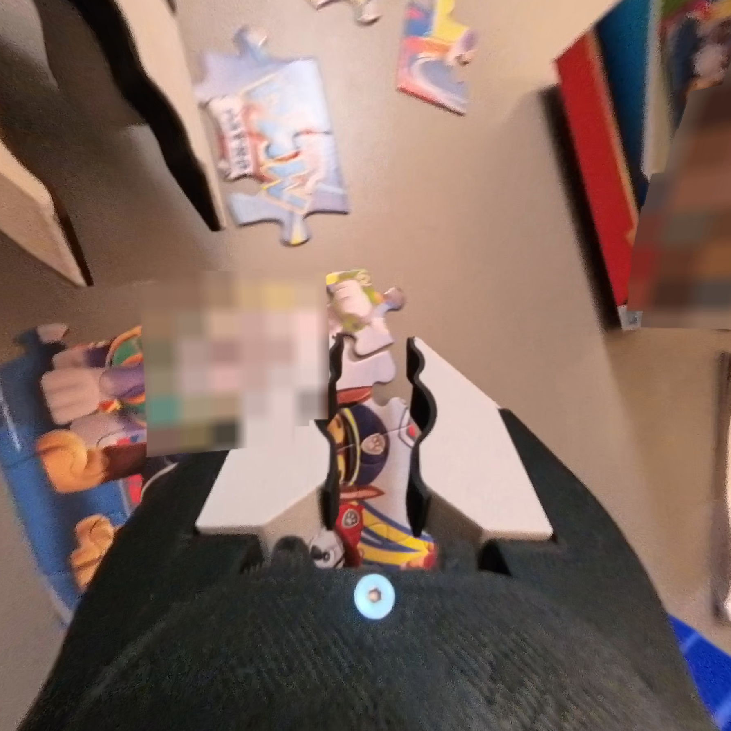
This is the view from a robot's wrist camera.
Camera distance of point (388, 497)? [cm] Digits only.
17.8

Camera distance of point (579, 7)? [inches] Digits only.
9.2

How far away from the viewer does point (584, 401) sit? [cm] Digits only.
21.4

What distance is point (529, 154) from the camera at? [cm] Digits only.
21.6

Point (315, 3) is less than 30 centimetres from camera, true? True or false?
true

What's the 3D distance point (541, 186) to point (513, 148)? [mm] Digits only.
31

